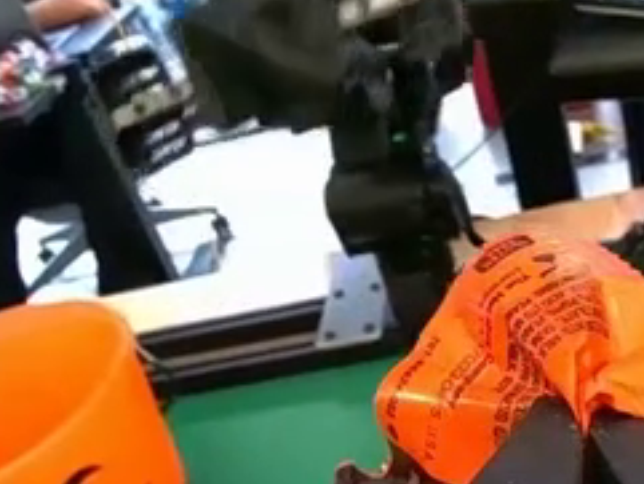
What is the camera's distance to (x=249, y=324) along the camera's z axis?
707 mm

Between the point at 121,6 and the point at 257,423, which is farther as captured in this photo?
the point at 121,6

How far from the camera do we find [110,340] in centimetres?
53.2

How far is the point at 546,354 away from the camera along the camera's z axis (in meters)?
0.111

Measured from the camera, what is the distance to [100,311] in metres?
0.544

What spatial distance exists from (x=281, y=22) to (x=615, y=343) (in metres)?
0.316

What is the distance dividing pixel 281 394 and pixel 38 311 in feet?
0.571

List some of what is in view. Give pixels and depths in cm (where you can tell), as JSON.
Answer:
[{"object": "orange-red candy packet", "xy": [530, 351], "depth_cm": 11.5}, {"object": "orange bucket", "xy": [12, 455]}]

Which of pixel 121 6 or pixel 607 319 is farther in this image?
pixel 121 6

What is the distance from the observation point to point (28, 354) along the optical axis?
57.1cm

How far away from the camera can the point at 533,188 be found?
3.171 feet

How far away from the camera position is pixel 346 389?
62.1cm

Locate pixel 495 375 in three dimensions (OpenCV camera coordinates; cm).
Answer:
(2.5, 1.9, 11.9)

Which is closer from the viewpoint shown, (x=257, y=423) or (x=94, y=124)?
(x=257, y=423)

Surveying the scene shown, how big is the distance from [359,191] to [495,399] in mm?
458

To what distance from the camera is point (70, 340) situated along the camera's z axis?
56.0cm

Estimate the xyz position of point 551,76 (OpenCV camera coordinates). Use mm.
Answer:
(240, -172, 884)

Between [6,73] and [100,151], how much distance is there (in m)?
0.349
